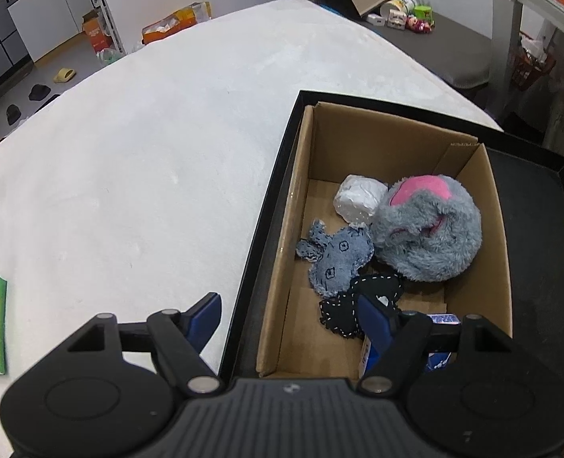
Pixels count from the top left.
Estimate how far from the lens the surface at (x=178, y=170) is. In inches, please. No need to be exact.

13 in

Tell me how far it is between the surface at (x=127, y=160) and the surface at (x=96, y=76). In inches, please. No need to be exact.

13 in

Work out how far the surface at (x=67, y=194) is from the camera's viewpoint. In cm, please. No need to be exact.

32 cm

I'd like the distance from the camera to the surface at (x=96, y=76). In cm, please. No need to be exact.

47 cm

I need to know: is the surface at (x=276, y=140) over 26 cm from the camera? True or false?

true

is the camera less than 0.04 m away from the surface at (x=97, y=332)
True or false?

false

